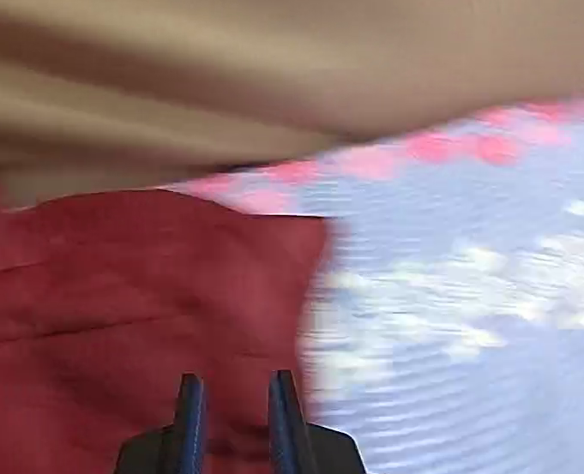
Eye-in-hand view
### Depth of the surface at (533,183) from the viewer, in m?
0.289

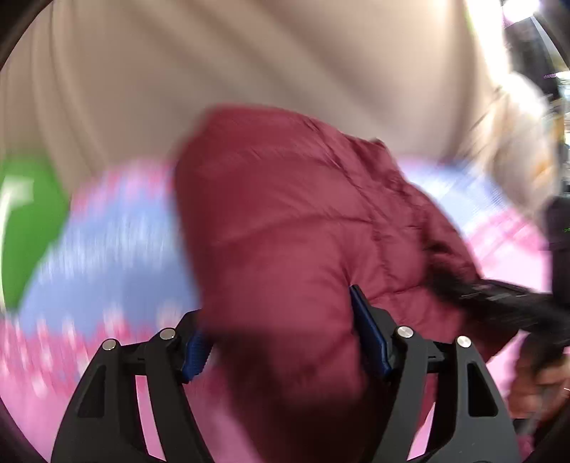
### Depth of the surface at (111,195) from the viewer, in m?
0.309

